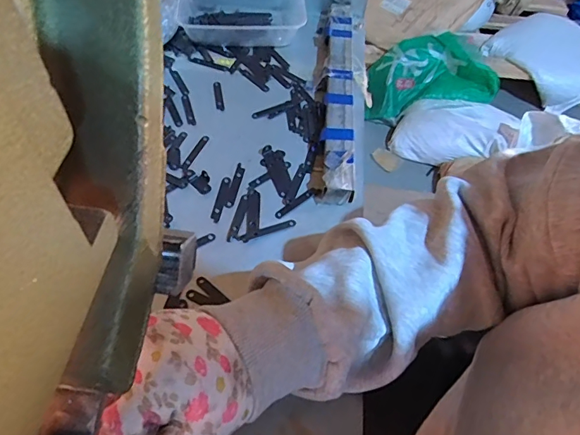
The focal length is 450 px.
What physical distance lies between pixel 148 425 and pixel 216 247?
0.19 m

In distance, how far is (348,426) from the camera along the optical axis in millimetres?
324

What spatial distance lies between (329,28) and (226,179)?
0.27 m

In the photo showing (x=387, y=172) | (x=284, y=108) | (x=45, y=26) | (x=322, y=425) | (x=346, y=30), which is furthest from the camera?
(x=387, y=172)

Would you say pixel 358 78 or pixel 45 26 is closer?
pixel 45 26

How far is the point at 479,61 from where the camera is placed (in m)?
1.70

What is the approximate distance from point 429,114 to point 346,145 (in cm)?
128.9

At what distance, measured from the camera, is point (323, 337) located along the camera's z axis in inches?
10.66

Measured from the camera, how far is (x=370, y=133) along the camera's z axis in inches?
66.68

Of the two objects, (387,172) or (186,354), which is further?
(387,172)

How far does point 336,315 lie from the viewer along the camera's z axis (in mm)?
270

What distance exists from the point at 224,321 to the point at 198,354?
0.107 feet

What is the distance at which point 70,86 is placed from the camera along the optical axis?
0.442 ft

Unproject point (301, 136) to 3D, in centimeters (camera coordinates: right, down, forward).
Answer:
(1.2, -8.7, 48.6)

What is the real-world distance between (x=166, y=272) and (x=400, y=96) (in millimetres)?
1681

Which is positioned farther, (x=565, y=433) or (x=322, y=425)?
(x=322, y=425)

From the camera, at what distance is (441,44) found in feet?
5.53

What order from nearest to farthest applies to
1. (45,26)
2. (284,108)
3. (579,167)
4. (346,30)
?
1. (45,26)
2. (579,167)
3. (284,108)
4. (346,30)

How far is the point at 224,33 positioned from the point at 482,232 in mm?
407

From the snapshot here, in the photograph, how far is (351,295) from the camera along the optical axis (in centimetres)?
28.0

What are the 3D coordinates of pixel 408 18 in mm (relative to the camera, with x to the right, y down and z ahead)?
(483, -813, 1828)

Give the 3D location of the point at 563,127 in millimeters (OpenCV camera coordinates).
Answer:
(896, -296, 1483)

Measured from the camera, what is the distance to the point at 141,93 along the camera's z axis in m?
0.14
